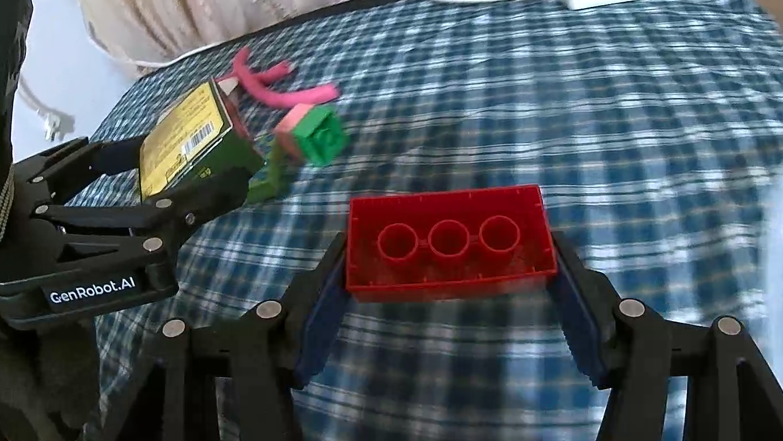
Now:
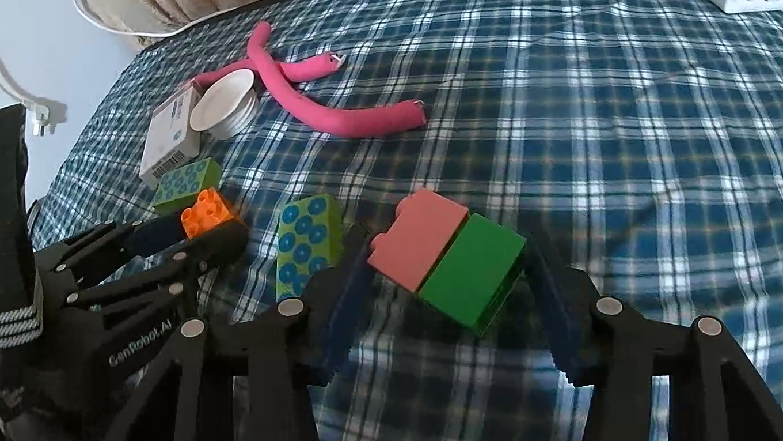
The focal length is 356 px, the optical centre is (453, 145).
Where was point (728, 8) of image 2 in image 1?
[574, 6]
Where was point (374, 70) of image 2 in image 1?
[314, 73]
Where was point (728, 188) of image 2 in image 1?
[522, 109]
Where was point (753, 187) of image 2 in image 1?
[545, 107]
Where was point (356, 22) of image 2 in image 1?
[308, 46]
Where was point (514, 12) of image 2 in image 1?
[409, 31]
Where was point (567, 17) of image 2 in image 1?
[443, 29]
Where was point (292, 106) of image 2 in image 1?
[262, 96]
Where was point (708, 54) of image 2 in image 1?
[541, 37]
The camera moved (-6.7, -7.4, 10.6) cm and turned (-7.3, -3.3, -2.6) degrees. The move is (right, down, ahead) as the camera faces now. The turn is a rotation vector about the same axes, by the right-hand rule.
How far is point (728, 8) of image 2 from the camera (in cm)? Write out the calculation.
In image 1: (574, 6)
Lens distortion: too large to triangulate
Depth ≈ 20.8 cm
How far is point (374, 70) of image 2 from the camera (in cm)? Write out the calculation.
In image 1: (314, 73)
Lens distortion: too large to triangulate
Depth ≈ 23.8 cm
